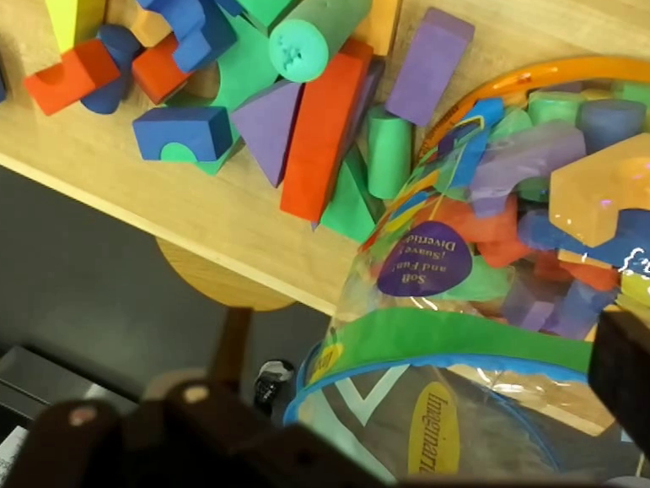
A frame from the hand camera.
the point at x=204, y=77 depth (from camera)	582 mm
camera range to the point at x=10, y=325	2767 mm
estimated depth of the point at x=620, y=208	391 mm
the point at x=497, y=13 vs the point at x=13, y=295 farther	the point at x=13, y=295
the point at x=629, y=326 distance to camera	146 mm
